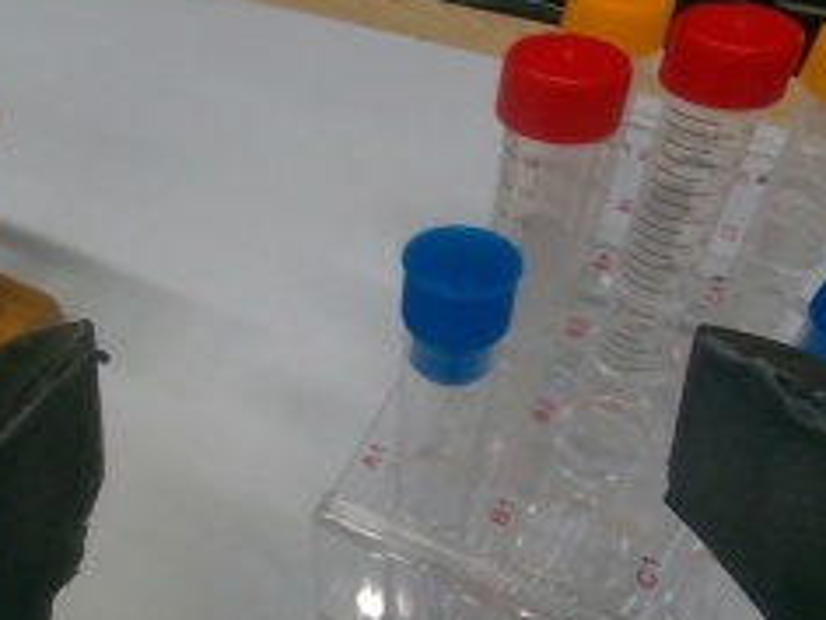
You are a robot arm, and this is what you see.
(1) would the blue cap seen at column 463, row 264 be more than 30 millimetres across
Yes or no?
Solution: No
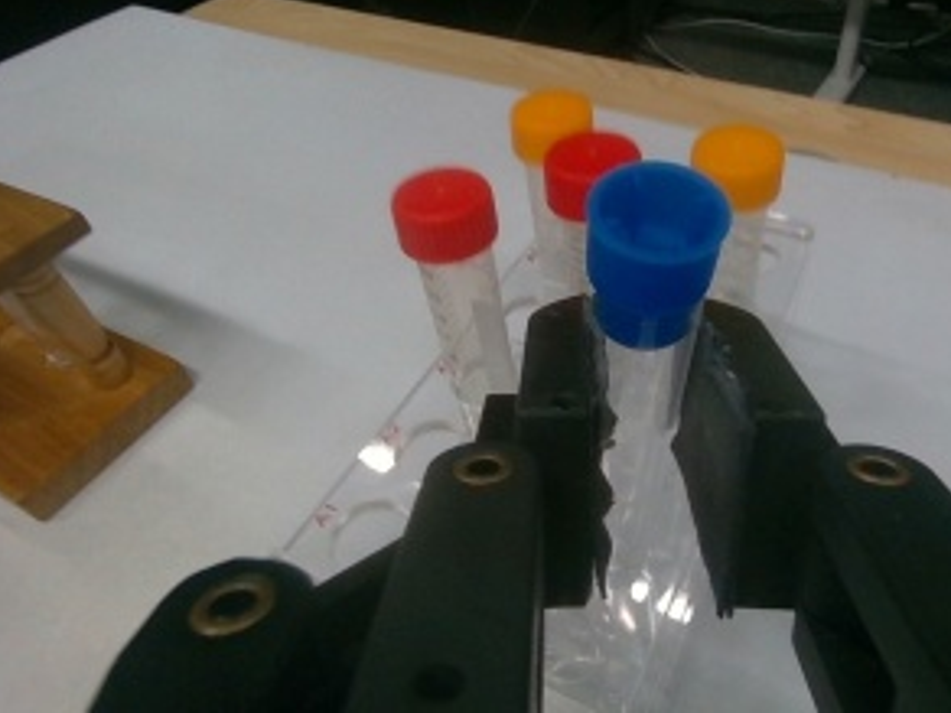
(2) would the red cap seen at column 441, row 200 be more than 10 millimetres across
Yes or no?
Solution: Yes
